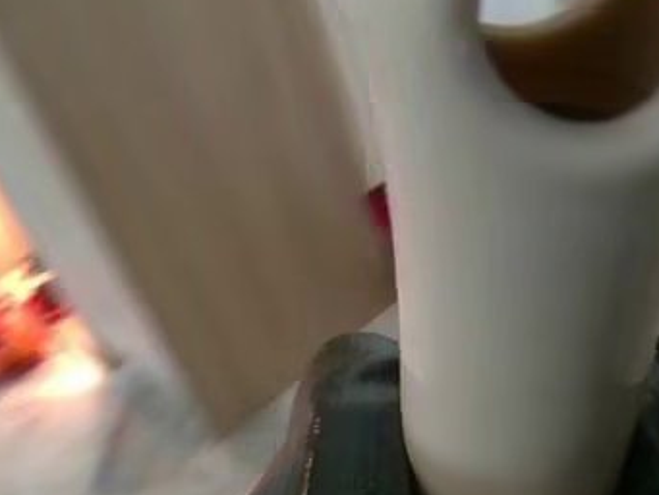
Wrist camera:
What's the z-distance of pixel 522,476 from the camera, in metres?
Close to 0.063 metres.
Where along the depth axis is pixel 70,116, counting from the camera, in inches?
40.2 inches from the camera.
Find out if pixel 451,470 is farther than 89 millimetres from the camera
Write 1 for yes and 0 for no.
0
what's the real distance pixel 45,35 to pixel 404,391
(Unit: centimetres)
Somewhere around 101.0 centimetres.
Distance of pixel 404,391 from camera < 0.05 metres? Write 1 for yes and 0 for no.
0
